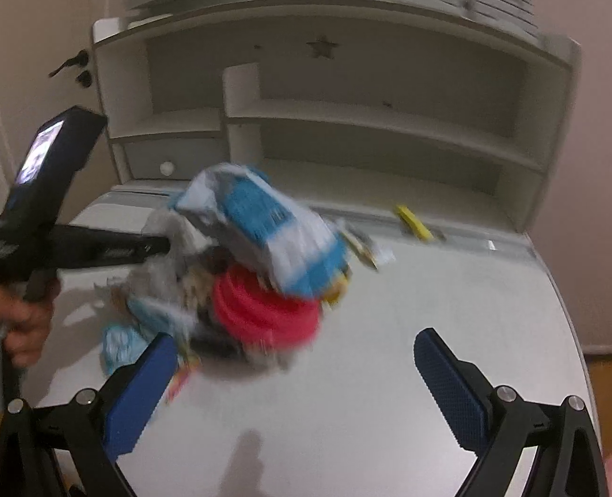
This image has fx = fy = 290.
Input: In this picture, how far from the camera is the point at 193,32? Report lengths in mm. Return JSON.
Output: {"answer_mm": 413}
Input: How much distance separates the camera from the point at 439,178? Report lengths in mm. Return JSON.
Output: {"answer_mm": 511}
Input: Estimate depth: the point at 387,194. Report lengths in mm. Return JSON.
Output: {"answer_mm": 464}
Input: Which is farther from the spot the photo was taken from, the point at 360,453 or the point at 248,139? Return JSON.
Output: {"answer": "point at 248,139"}
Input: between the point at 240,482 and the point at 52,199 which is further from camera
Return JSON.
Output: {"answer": "point at 240,482"}
